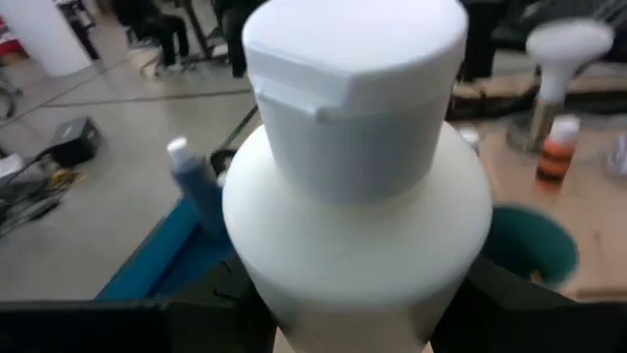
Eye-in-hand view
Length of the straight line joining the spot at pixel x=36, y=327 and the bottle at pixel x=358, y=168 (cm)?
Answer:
4.4
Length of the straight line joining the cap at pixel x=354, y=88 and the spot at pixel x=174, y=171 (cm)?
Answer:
40.9
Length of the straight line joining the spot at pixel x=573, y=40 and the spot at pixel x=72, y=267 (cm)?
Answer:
223.7
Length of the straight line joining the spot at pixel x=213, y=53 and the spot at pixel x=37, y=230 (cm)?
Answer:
286.0
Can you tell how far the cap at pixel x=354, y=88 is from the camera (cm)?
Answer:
3.9
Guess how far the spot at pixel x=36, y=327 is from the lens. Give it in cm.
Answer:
3.6
